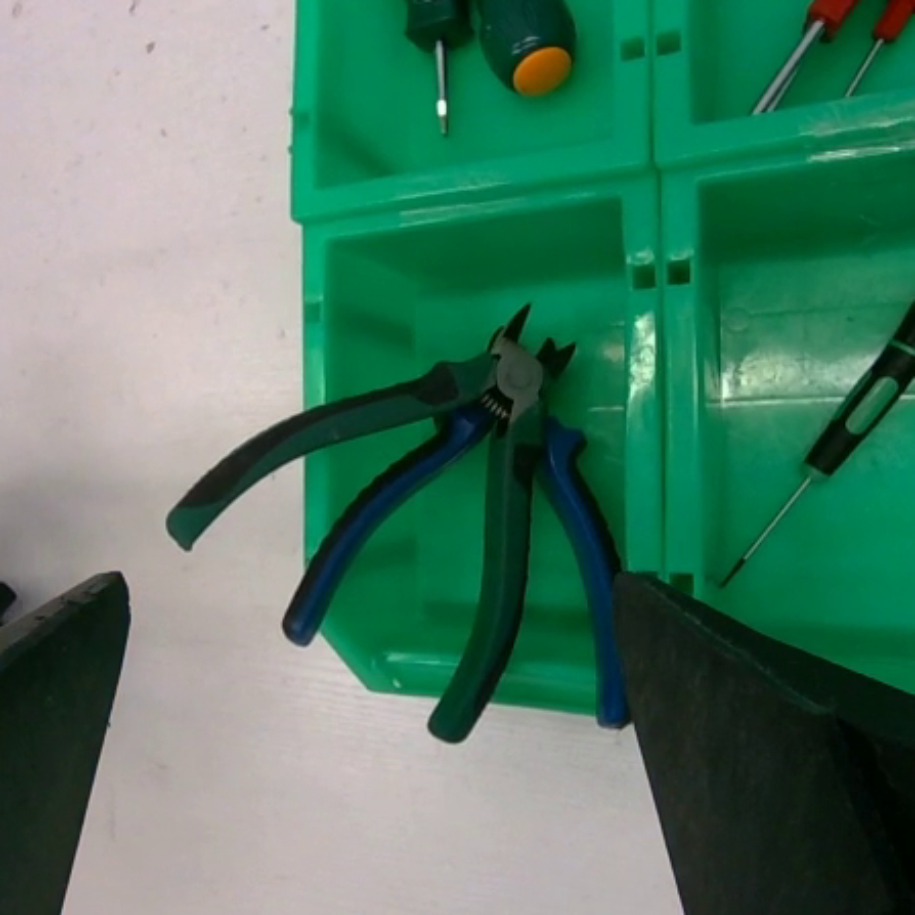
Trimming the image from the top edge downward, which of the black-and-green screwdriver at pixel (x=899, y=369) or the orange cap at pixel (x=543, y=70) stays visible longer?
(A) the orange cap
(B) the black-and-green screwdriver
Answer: B
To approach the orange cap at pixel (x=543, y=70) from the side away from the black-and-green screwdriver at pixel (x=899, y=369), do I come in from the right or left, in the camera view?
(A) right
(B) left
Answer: B
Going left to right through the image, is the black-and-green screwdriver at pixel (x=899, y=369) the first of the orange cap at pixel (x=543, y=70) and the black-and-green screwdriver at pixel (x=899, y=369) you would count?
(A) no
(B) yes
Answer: A
